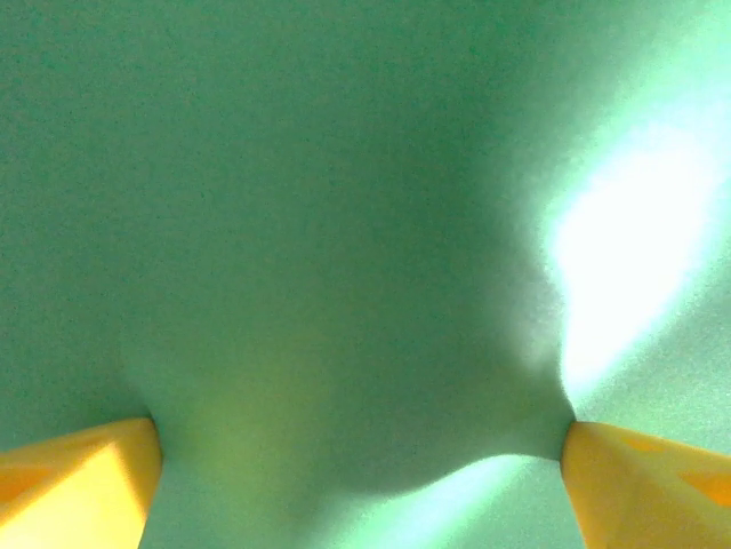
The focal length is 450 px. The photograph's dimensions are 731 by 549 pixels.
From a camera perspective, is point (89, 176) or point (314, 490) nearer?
point (89, 176)

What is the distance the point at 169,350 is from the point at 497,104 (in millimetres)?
71

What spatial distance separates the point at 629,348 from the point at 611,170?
0.113 feet

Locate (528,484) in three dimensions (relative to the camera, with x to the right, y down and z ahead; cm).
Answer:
(3.7, 4.5, 9.8)

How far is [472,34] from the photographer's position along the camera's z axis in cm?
6.2

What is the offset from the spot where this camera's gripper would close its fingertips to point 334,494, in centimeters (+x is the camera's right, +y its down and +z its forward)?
(-0.6, 1.4, 0.7)

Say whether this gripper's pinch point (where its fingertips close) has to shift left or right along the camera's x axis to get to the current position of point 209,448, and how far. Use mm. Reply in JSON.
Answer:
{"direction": "left", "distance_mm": 32}

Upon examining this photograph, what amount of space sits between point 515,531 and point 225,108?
0.356ft

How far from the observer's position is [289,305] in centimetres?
8.1

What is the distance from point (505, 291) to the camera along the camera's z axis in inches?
3.10

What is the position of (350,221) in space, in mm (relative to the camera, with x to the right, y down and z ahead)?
(-1, -9, 74)

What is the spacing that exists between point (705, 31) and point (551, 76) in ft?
0.069

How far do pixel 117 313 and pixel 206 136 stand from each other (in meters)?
0.038

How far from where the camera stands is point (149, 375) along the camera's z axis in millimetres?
88

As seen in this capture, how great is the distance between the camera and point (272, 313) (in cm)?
8.1

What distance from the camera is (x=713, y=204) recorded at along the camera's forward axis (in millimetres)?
71

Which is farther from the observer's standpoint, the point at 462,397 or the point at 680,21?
the point at 462,397

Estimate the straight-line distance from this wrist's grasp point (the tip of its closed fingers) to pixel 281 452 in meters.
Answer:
0.017

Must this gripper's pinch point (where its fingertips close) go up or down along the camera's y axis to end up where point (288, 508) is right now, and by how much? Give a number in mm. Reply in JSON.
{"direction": "down", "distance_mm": 18}

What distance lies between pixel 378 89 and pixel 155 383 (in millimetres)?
69

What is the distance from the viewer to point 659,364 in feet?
0.277

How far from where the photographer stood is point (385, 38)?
0.206 feet

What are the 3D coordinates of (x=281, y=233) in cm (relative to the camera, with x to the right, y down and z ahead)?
(-1.3, -0.7, 7.5)

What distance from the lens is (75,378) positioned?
8.8cm

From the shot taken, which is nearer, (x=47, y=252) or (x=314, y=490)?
(x=47, y=252)
